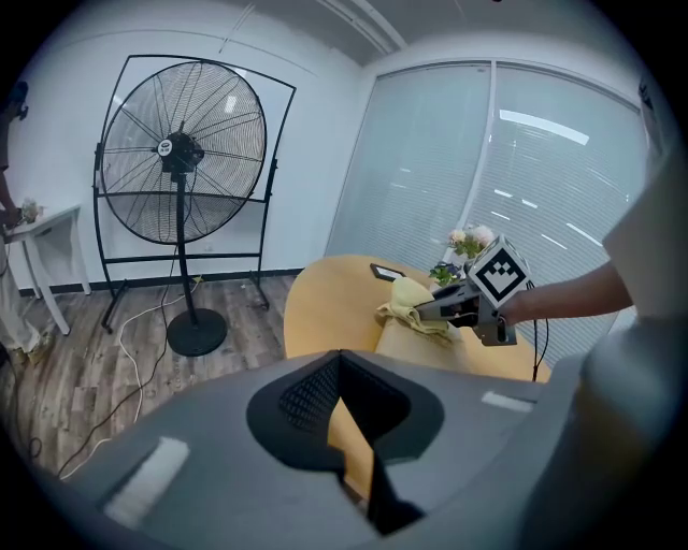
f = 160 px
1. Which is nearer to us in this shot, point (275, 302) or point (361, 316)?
point (361, 316)
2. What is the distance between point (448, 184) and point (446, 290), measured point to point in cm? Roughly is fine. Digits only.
92
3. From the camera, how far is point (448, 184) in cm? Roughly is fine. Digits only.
82
